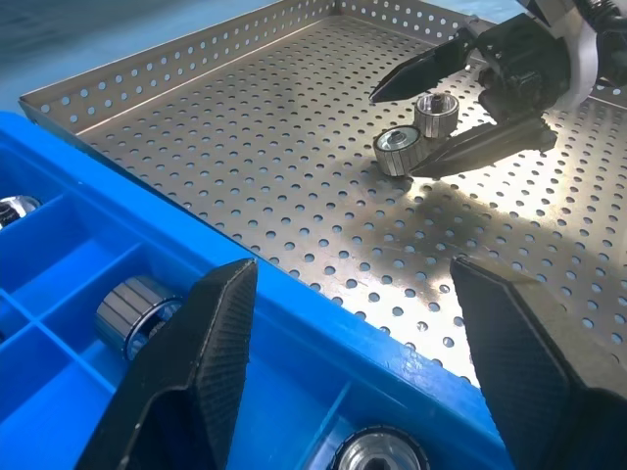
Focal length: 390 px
Determine whether the spot at x=197, y=107 or the spot at x=432, y=285 is closer to the camera.
(A) the spot at x=197, y=107
(B) the spot at x=432, y=285
B
Which is the more faraway one, the spot at x=560, y=282 or the spot at x=589, y=143?
(A) the spot at x=560, y=282
(B) the spot at x=589, y=143
B
Is the camera closer to the spot at x=259, y=416 than to the spot at x=290, y=102?
(A) Yes
(B) No
A
What's the depth of the spot at x=40, y=339 in this frame?
(A) 28.5cm
(B) 15.0cm
B
If you measured straight from the spot at x=290, y=102 to the spot at x=560, y=282 with a ruler, what would you get?
(A) 26.4cm
(B) 18.1cm
A
